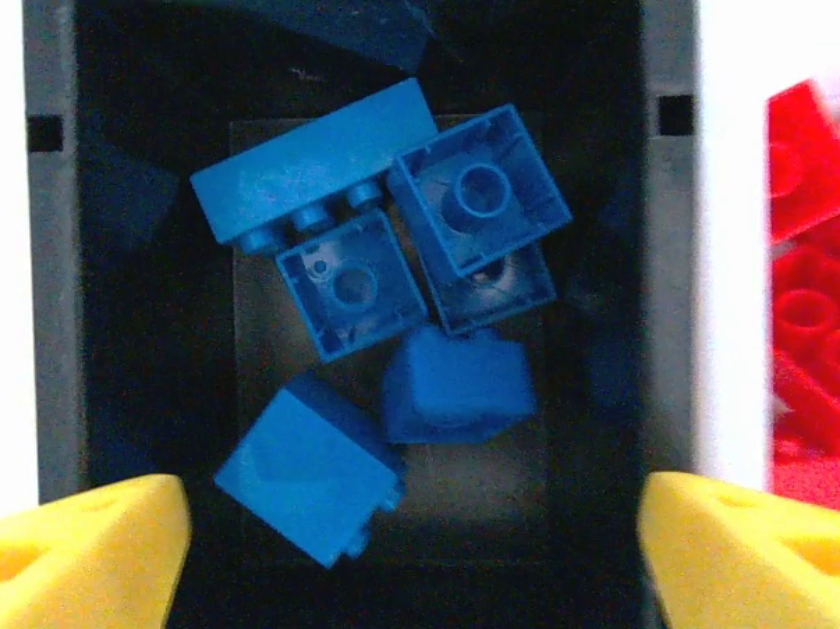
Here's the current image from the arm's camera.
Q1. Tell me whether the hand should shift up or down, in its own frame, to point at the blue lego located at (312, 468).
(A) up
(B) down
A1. (B)

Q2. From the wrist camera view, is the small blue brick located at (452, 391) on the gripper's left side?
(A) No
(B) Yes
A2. (A)

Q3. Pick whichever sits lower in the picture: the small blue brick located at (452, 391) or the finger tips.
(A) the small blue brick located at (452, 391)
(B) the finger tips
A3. (B)

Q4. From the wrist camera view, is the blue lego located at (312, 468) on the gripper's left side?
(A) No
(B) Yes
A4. (B)

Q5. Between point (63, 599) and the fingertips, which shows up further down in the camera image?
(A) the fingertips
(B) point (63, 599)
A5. (B)

